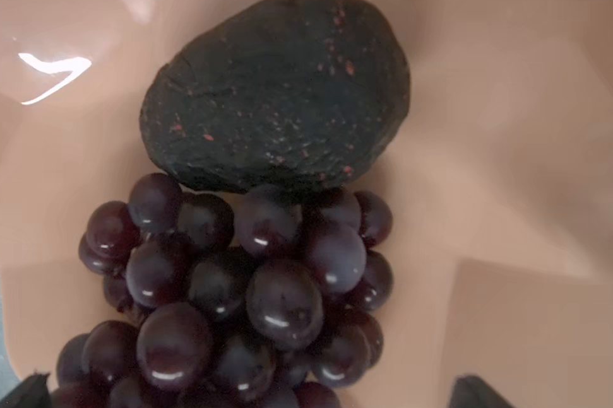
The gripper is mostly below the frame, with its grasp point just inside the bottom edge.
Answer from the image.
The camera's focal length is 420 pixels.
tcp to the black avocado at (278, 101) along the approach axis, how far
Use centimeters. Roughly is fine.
4cm
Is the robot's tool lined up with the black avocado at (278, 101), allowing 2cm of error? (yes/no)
No
